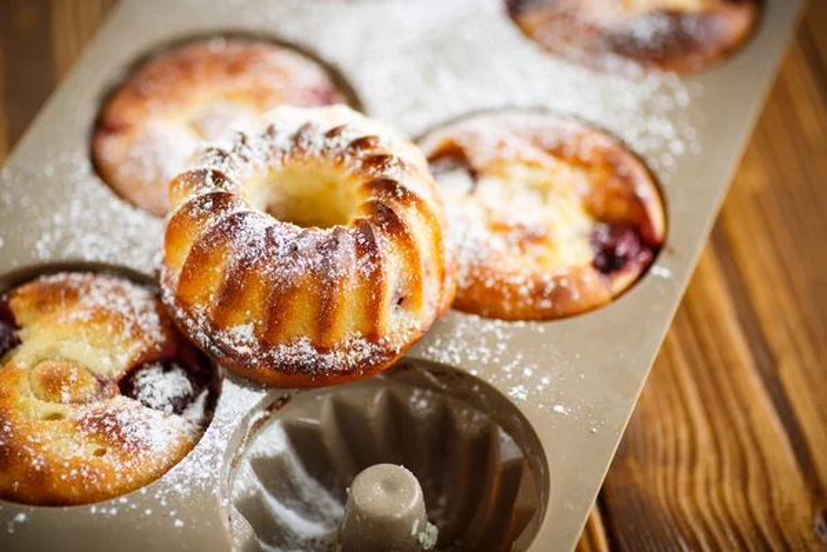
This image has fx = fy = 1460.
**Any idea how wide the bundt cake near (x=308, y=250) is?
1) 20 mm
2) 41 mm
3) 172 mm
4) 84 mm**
4

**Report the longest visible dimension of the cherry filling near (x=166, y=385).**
27 mm

